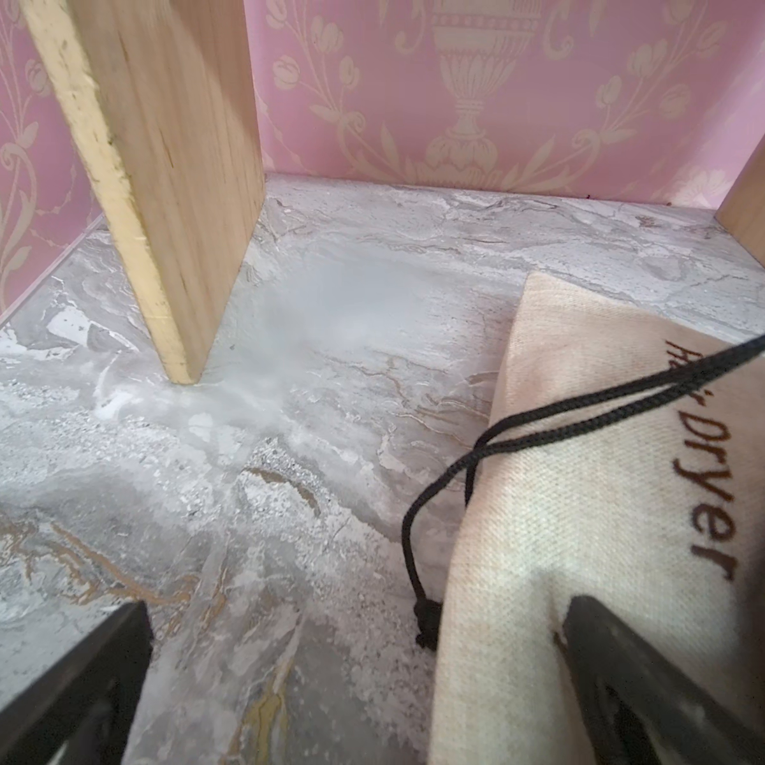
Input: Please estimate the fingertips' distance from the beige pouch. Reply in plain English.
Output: About 7.6 cm.
